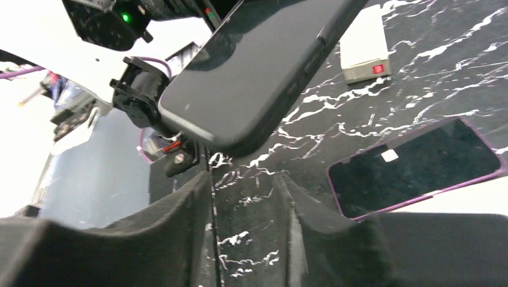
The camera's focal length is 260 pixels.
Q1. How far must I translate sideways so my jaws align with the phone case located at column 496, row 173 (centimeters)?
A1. 22.0cm right

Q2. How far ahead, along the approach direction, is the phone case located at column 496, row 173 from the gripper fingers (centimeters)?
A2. 4.1cm

